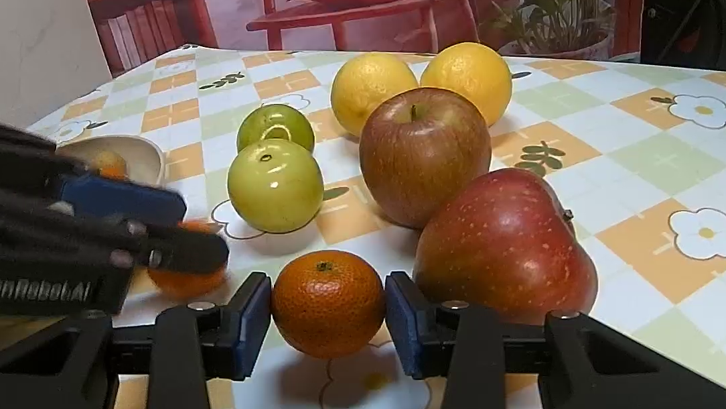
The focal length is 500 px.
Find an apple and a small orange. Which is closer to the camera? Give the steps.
Apple: pixel (426, 143), depth ≈ 20.9 cm
Small orange: pixel (329, 294), depth ≈ 13.6 cm
Depths: 13.6 < 20.9
Closer: small orange
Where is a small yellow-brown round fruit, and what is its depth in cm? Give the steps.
Location: (470, 70)
Endpoints: (436, 55), (510, 99)
Span in the image = sqrt((510 - 436)^2 + (99 - 55)^2) = 86 px
Actual span ≈ 5.3 cm
Distance from the camera = focal length * actual span / span in the image = 500 * 5.3 / 86 = 30.8 cm
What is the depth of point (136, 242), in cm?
15.7
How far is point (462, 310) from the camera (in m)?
0.098
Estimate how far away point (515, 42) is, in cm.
103.8
